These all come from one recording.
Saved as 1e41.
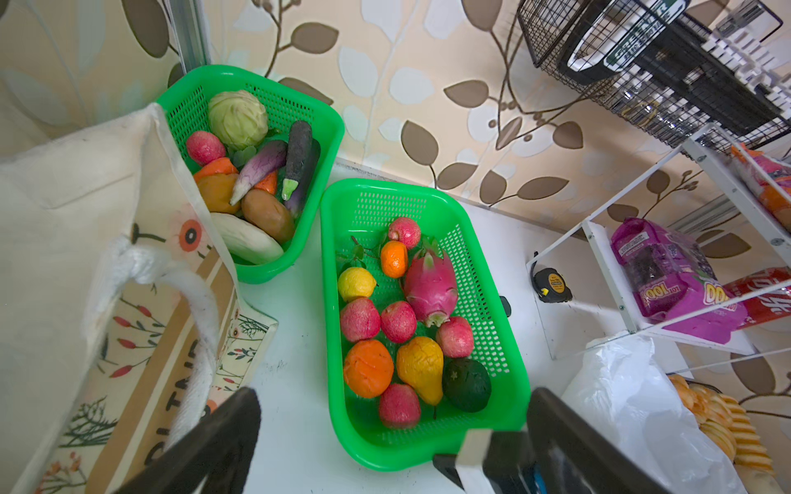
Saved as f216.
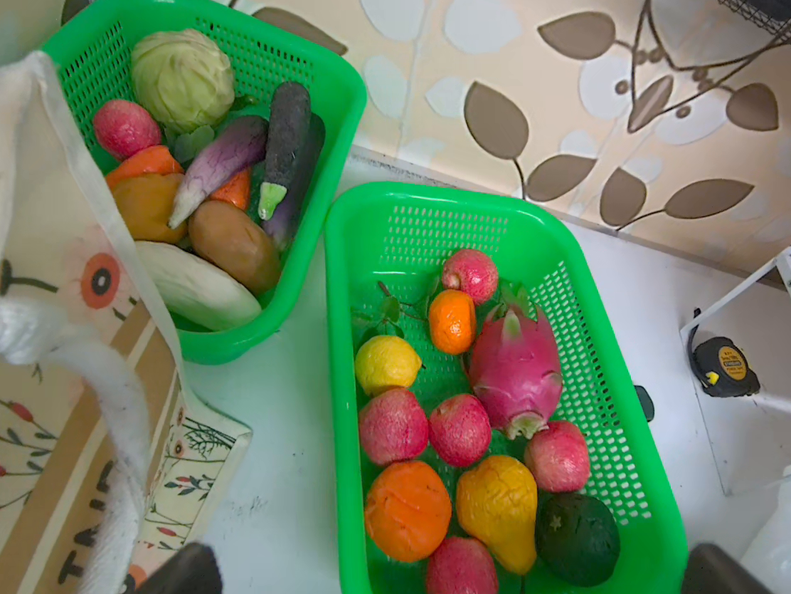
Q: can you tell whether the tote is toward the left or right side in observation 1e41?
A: Left
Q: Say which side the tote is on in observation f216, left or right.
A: Left
